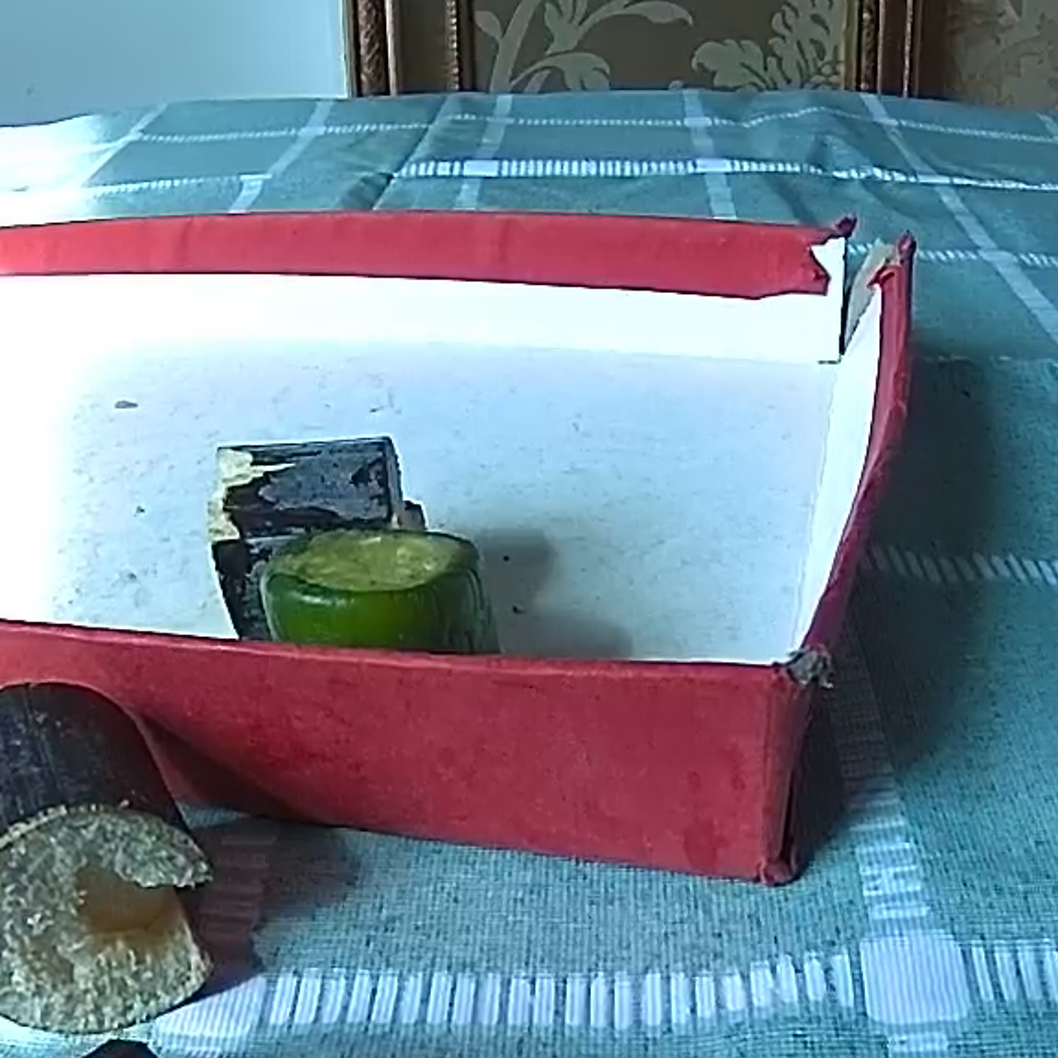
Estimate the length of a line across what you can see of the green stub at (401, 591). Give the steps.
Real size: about 3.1 cm
Edge pixels: (262, 591), (484, 591)
Size in pixels = 484 - 262 = 222 px
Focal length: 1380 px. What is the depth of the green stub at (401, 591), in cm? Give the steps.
Depth = focal length * real size / size in pixels = 1380 * 3.1 / 222 = 19.3 cm
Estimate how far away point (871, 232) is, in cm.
43.8
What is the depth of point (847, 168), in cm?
51.1
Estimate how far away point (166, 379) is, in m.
0.326
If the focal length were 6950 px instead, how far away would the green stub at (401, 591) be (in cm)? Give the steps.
Depth = focal length * real size / size in pixels = 6950 * 3.1 / 222 = 97.0 cm
